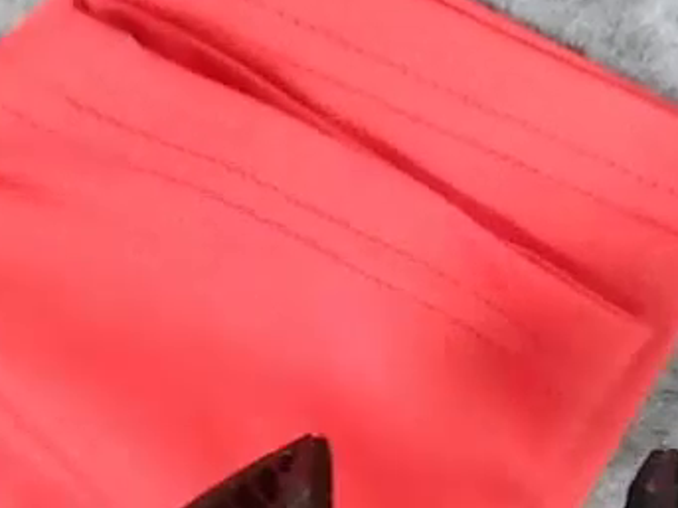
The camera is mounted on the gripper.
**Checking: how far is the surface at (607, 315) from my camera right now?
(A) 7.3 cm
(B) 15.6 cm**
(B) 15.6 cm

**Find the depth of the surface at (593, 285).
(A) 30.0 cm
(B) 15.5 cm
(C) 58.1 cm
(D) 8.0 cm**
(B) 15.5 cm

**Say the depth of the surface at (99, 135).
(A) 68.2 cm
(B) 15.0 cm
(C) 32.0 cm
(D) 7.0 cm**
(B) 15.0 cm

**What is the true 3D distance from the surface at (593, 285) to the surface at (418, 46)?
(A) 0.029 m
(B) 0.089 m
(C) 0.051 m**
(C) 0.051 m

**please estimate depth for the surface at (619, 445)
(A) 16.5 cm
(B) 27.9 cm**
(A) 16.5 cm

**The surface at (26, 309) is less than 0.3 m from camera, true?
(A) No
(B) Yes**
(B) Yes

